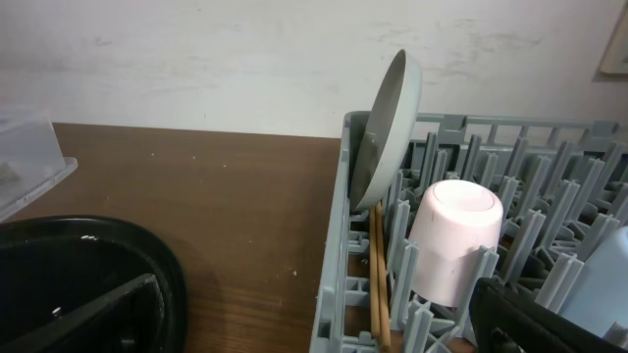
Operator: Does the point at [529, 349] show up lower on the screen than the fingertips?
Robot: yes
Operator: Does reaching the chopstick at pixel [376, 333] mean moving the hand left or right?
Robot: right
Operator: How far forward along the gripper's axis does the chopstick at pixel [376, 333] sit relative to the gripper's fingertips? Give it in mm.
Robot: 96 mm
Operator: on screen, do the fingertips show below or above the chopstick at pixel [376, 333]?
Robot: above
